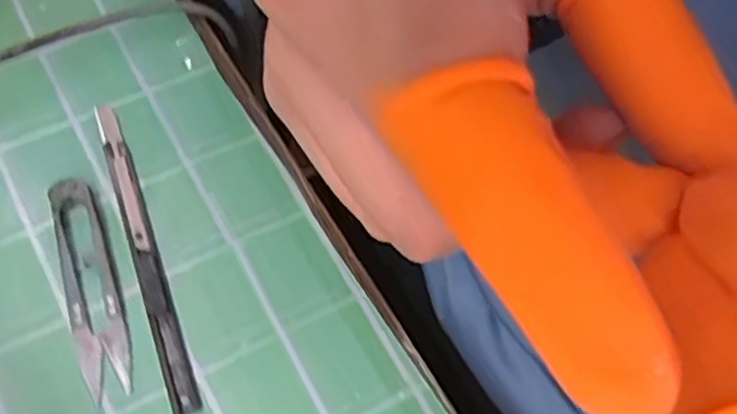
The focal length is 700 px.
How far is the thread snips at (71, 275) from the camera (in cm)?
30.0
